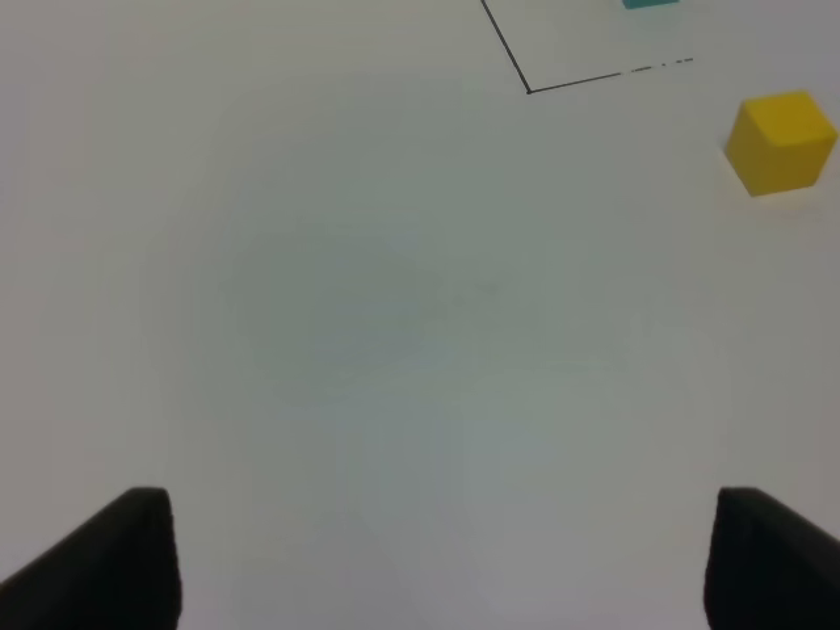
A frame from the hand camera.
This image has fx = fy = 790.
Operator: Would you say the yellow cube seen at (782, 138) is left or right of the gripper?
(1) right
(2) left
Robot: 1
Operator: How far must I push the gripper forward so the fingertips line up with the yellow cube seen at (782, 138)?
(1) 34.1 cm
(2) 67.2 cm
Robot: 1
